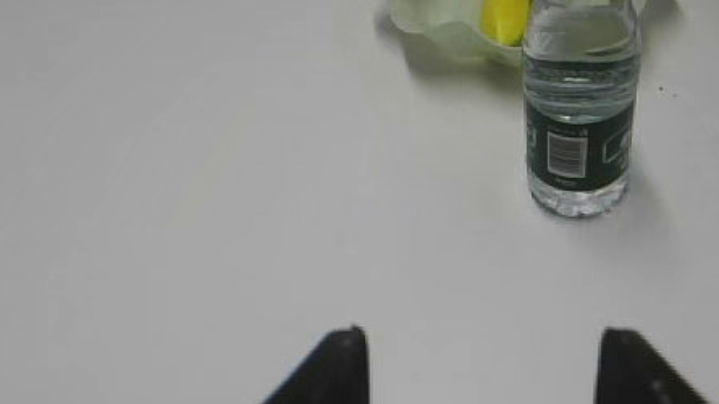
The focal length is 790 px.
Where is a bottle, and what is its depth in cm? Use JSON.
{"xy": [582, 41], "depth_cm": 36.7}
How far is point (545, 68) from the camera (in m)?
0.38
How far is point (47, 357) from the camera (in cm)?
41.9
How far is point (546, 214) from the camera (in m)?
0.46
